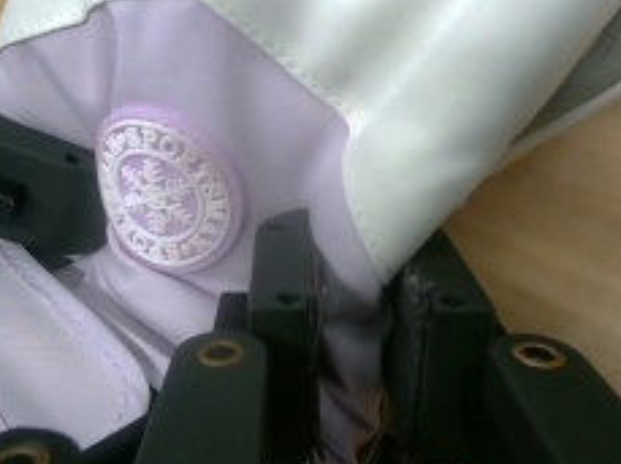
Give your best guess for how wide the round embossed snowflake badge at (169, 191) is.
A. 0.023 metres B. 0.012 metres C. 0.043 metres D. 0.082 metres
A
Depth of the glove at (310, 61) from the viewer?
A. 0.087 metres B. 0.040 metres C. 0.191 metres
A
